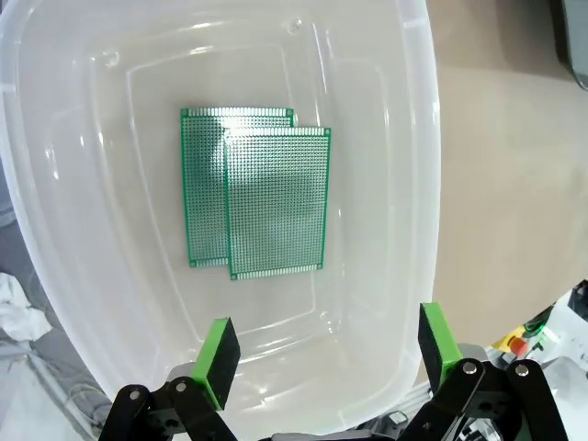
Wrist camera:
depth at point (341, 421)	24.2 cm
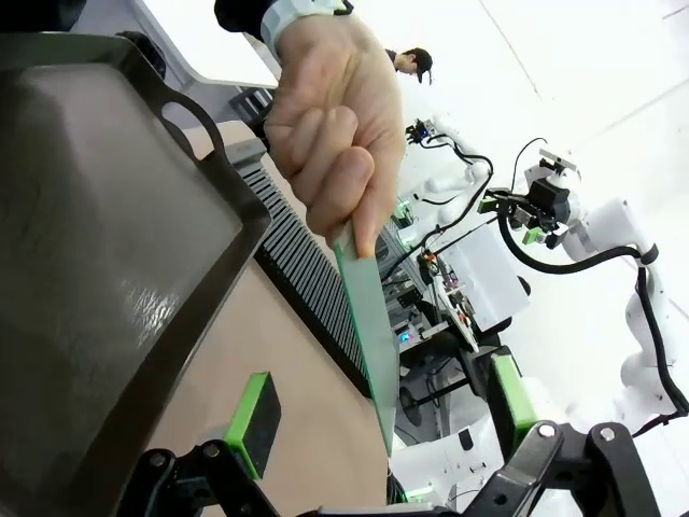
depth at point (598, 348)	308.3 cm
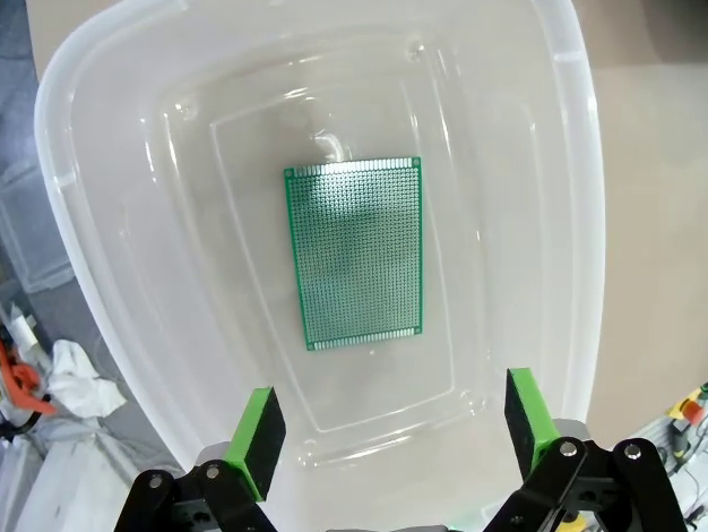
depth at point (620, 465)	9.1 cm
